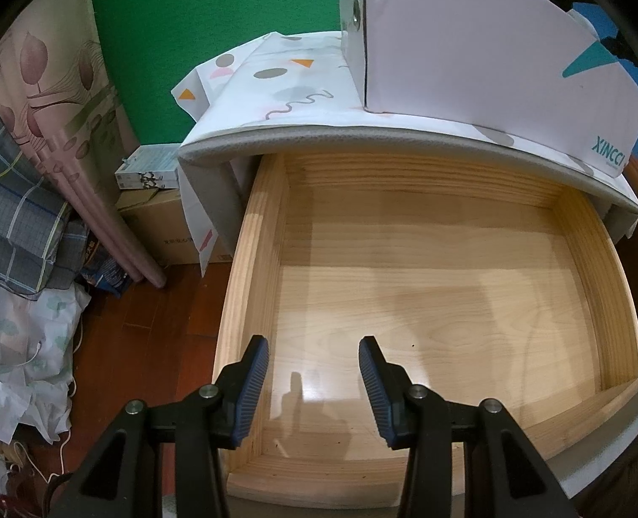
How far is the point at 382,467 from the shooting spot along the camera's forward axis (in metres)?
0.12

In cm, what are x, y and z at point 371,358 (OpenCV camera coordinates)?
(2.1, 3.9, 9.5)

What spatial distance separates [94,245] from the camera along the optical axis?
1.578ft

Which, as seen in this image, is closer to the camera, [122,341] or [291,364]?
[291,364]

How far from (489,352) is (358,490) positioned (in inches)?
6.90

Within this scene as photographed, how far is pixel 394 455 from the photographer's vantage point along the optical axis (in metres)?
0.15

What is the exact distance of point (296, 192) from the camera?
30.0 centimetres

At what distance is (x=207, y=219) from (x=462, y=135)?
0.24 meters

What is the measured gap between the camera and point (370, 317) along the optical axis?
8.66 inches

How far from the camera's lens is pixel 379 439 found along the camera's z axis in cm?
16.4

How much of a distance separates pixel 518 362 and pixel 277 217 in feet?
0.92

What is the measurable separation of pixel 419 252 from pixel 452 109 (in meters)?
0.15

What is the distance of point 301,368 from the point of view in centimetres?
19.8

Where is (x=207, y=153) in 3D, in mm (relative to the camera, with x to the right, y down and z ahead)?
(-70, -67, 144)

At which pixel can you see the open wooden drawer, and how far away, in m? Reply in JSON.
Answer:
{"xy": [253, 276], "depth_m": 0.170}

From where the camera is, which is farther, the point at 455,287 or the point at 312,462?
the point at 455,287

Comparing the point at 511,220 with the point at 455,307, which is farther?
the point at 511,220

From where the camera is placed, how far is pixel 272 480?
97mm
